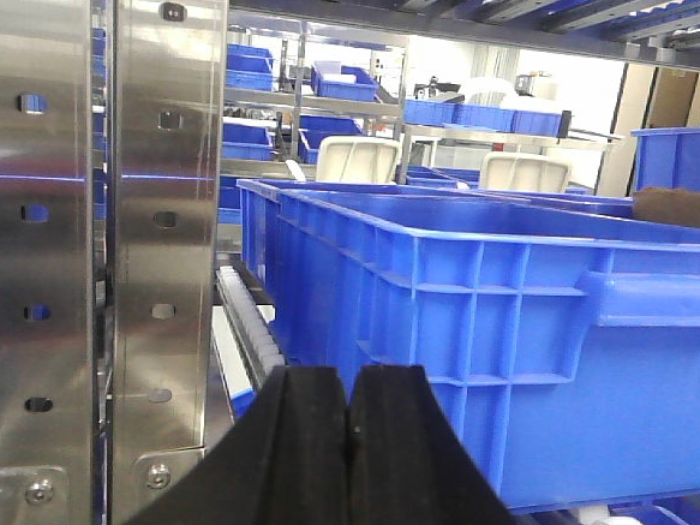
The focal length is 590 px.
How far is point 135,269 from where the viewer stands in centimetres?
27.7

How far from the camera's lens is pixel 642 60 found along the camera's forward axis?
1.20 metres

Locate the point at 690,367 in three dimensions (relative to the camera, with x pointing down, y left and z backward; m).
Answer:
(0.062, -0.204, -0.365)

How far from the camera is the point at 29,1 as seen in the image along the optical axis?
230 mm

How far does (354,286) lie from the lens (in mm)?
388

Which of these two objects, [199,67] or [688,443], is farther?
[688,443]

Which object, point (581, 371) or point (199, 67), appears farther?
point (581, 371)

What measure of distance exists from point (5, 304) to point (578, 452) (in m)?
0.31

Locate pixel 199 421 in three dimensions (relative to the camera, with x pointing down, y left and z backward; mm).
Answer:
(83, 79, -314)

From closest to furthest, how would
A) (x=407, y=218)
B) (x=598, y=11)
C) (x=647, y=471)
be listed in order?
(x=647, y=471) < (x=407, y=218) < (x=598, y=11)

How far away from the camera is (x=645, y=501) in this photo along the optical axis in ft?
1.25

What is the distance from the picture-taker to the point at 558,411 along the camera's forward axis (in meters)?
0.34

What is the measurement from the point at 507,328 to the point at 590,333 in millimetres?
52

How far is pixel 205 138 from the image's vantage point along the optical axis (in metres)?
0.27

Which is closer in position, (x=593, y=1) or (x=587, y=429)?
(x=587, y=429)

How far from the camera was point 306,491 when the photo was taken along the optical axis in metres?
0.08

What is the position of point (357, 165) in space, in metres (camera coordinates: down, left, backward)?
(-0.382, -0.028, -2.306)

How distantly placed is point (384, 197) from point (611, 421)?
1.368 feet

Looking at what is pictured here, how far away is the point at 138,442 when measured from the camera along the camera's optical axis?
0.986 ft

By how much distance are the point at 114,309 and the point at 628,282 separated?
0.26m

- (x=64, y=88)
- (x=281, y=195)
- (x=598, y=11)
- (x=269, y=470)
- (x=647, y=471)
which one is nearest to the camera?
(x=269, y=470)

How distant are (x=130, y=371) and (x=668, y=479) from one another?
0.33 m

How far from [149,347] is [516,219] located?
57.3cm
